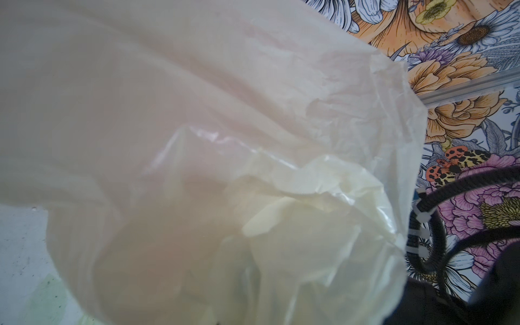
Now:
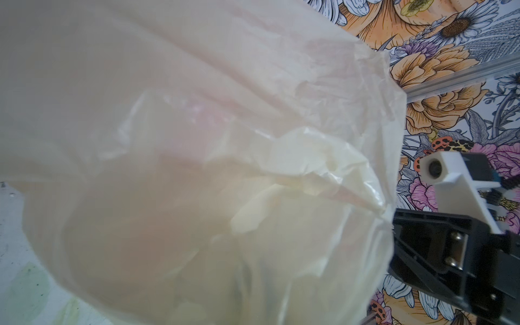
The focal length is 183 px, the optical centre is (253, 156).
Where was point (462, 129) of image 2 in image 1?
[478, 139]
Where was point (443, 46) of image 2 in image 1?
[460, 54]
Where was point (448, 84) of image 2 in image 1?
[463, 92]
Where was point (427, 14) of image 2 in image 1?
[444, 22]
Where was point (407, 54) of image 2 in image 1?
[421, 61]
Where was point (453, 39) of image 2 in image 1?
[470, 47]
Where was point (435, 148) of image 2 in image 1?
[449, 157]
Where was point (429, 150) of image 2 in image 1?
[443, 160]
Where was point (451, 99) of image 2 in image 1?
[466, 108]
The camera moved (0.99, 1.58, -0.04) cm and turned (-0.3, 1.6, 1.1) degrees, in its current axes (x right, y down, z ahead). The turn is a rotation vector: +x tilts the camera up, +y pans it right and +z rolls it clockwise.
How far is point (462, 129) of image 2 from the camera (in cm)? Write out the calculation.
Match in image 1: (478, 139)
Lens distortion: small
Corrected for the turn = (478, 139) rotated by (0.3, -1.6, -1.1) degrees = (465, 134)
Disparity in y = 134 - 129 = 5 px, too small to triangulate
Depth ≈ 58.3 cm
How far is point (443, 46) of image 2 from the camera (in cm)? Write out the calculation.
Match in image 1: (460, 54)
Lens distortion: small, but non-square pixels can throw off triangulation
Depth ≈ 52.6 cm
